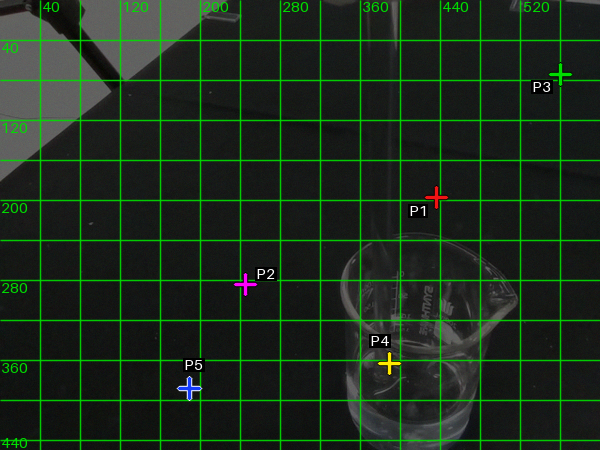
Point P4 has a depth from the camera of 24 cm.
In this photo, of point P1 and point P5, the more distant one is point P1.
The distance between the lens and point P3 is 55 cm.
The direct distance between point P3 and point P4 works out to 43 cm.
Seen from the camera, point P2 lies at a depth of 38 cm.
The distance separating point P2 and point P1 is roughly 16 cm.
